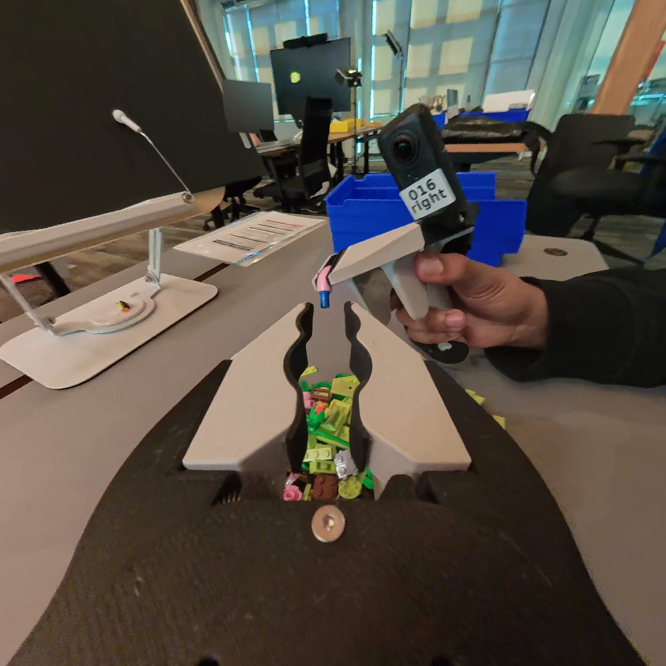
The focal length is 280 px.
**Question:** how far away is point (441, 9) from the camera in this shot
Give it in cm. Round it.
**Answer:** 486 cm

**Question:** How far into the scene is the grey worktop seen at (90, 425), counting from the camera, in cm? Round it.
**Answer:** 25 cm

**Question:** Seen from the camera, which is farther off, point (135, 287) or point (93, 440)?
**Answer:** point (135, 287)

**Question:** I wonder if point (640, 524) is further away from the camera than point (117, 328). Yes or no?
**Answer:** no

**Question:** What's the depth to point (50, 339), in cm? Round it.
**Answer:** 35 cm

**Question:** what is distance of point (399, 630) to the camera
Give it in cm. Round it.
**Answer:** 4 cm

